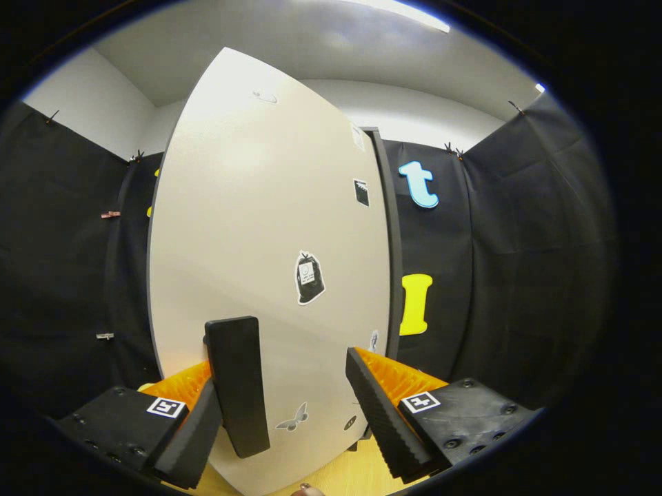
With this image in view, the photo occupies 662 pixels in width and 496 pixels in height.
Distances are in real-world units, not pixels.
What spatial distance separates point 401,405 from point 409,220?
2.940 ft

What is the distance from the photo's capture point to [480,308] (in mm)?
806

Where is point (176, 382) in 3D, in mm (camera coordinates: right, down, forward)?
(-79, 84, 78)

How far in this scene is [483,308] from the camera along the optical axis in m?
0.793

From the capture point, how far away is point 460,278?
0.878 meters

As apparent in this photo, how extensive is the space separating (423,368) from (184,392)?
1.036 m

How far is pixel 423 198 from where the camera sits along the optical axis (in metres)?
0.913

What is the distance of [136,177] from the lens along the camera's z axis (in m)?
0.762

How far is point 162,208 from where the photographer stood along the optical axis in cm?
10.3

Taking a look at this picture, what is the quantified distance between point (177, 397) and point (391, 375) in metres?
0.114

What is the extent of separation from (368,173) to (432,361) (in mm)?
946

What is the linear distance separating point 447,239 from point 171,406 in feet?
3.384

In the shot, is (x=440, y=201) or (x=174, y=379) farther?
(x=440, y=201)

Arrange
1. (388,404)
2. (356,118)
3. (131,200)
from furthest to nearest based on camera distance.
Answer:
(356,118)
(131,200)
(388,404)

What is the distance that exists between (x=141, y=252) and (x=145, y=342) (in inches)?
17.85

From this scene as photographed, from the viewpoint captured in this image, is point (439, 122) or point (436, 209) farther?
point (439, 122)

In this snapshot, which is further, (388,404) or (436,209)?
(436,209)

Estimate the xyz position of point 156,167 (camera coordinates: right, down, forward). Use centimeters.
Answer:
(-81.2, -46.8, 78.4)

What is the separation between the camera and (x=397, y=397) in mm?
82

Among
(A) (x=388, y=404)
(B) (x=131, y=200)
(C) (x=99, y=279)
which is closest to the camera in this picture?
(A) (x=388, y=404)

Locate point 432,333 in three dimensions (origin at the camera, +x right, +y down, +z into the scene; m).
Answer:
(0.453, 0.407, 0.837)

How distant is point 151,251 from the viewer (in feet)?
0.313

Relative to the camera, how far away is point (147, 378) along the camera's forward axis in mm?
579
